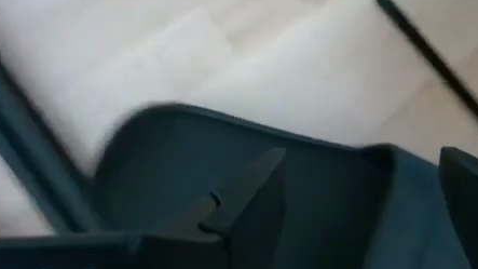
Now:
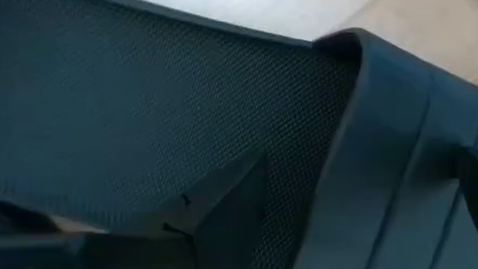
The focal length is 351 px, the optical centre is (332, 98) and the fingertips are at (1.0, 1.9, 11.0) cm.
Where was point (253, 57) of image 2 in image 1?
[320, 160]
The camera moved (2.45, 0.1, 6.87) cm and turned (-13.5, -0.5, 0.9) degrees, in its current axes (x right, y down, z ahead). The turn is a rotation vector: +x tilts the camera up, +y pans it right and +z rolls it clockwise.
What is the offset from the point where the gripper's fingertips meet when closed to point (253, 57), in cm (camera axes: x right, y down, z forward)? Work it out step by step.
Same point in image 1: (320, 160)
Lens distortion: small
Corrected for the turn = (320, 160) rotated by (13.5, 0.5, -0.9) degrees = (324, 77)
Disparity in x = 324 - 253 = 71 px
Pixels from centre = 324 - 332 = -8 px
Depth = (focal length * move right - pixels from centre * move ahead) / disparity = (351 * 2.45 - (-8) * 6.87) / 71 = (859.95 - (-54.96)) / 71 = 914.91 / 71 = 12.9 cm
Right of the camera = (x - centre x) * depth / focal length = (253 - 332) * 12.9 / 351 = -2.9 cm
Down from the camera = (y - centre y) * depth / focal length = (57 - 98) * 12.9 / 351 = -1.5 cm
From the fingertips = (right, down, depth) - fingertips = (-2.9, -1.5, 12.9) - (1.0, 1.9, 11.0) = (-3.9, -3.4, 1.9) cm
Between the fingers? no
